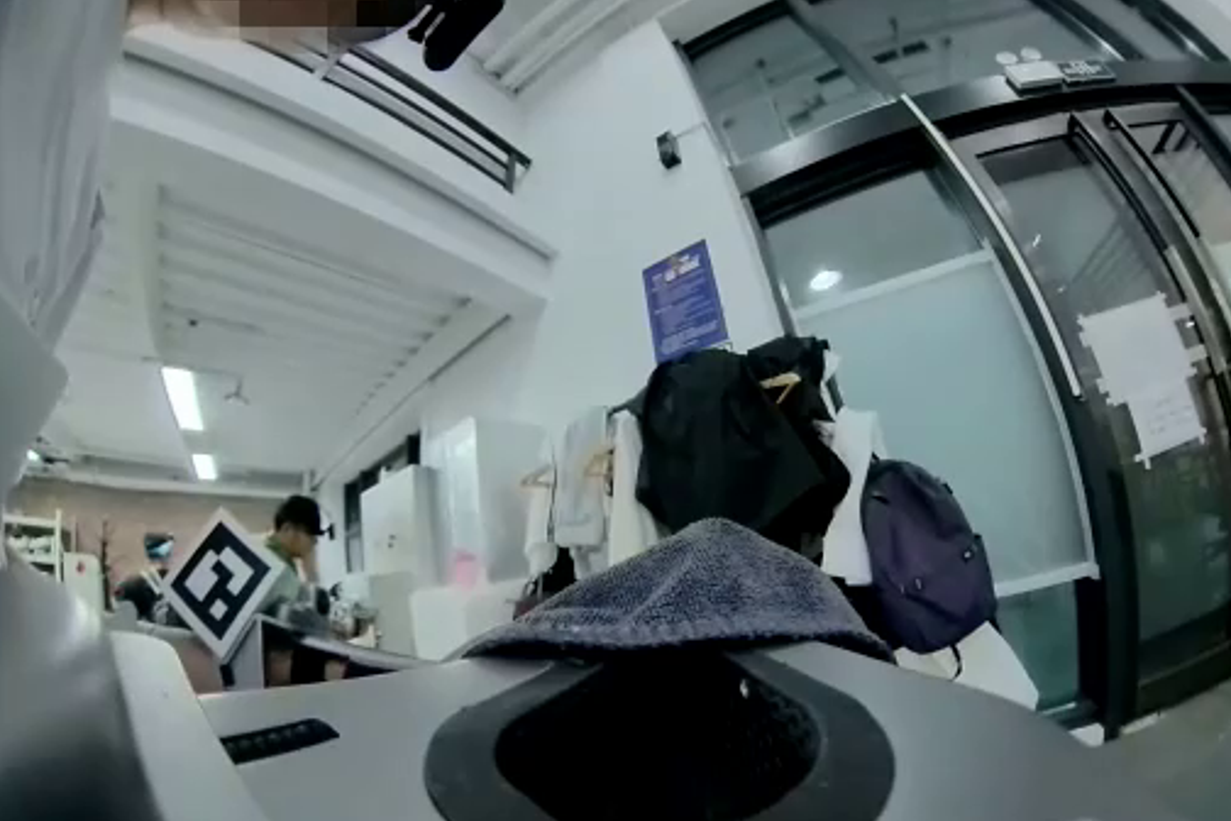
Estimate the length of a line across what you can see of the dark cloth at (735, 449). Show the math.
Physical span: about 42.7 cm
Opposite edges: (643, 449), (829, 449)
Span in pixels = 829 - 643 = 186 px
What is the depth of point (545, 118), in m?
2.206
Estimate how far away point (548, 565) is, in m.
1.183
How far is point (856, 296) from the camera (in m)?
1.361
